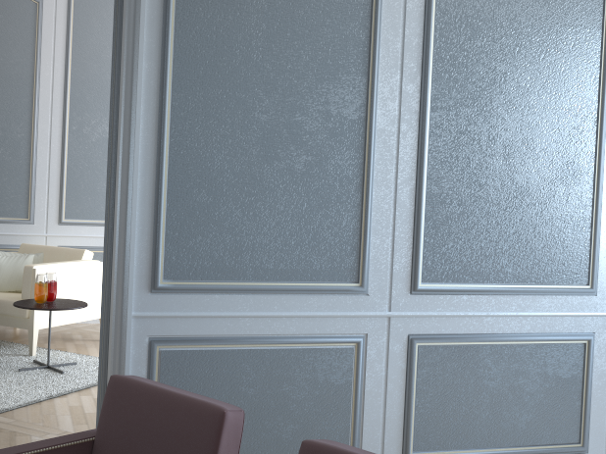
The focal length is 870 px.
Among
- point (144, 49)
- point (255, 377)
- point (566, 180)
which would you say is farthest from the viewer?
point (566, 180)

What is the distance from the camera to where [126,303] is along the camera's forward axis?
3.03m

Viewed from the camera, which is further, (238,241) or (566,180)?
(566,180)

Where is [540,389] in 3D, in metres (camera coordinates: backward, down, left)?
(-3.59, 0.66, -0.97)

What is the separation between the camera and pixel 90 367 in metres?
5.08

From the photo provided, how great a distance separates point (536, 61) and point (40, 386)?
2962 millimetres

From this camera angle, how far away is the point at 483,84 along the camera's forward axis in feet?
11.2

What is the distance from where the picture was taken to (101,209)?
6547 mm

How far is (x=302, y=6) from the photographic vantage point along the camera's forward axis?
10.4 ft

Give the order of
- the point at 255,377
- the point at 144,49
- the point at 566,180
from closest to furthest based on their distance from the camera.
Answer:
the point at 144,49
the point at 255,377
the point at 566,180

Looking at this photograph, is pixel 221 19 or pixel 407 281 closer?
pixel 221 19

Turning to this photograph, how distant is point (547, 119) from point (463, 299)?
808mm

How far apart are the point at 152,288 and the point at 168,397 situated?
3.16 ft

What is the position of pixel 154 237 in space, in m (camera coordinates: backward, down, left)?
(-3.04, 0.04, 0.52)

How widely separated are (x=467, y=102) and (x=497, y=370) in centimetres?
108

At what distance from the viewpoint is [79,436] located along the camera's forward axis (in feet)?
7.44

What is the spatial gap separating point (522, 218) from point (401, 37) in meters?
0.88

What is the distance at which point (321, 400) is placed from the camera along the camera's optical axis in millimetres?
3286

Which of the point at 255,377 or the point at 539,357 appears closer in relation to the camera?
the point at 255,377

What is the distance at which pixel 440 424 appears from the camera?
345cm

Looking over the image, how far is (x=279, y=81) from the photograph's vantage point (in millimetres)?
3152

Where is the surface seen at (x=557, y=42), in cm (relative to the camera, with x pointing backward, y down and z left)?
(-351, -75, -103)

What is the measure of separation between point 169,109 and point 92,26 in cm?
374
